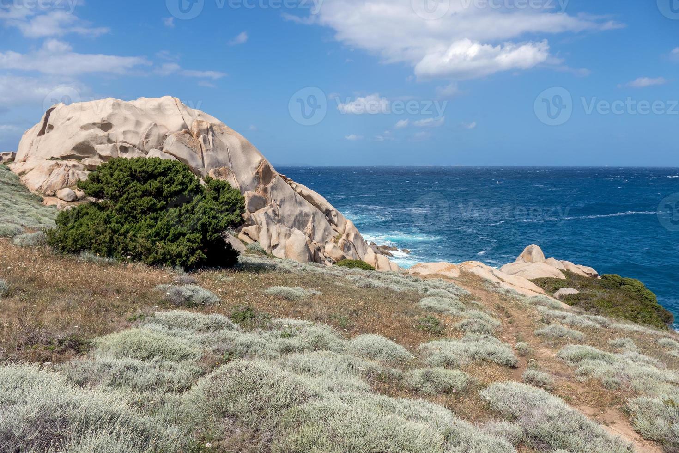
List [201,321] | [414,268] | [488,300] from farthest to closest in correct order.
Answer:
[414,268]
[488,300]
[201,321]

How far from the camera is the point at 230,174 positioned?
116 ft

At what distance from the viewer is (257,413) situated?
4738 mm

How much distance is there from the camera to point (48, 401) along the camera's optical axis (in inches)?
146

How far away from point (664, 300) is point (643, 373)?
1440 inches

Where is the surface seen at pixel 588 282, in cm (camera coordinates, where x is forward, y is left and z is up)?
(3494, -2408, -538)

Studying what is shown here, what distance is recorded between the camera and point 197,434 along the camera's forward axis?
4.42m

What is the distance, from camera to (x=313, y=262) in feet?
104

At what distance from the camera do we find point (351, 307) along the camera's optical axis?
13.4 m

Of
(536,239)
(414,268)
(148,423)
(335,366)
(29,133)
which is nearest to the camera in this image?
(148,423)

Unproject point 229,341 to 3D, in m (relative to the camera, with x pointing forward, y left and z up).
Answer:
(7.68, 2.34, -2.45)

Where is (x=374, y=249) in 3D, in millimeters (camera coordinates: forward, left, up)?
(48875, -4714, -3091)

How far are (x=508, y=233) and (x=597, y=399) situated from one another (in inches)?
2371

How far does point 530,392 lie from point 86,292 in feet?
34.8

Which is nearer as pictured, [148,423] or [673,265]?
[148,423]

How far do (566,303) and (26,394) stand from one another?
31.9 metres

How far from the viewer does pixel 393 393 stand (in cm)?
682

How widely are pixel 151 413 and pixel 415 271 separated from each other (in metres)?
29.4

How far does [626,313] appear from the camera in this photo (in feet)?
86.0

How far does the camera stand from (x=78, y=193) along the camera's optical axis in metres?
31.0

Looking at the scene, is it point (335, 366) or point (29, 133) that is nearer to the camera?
point (335, 366)

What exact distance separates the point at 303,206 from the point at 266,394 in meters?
34.6
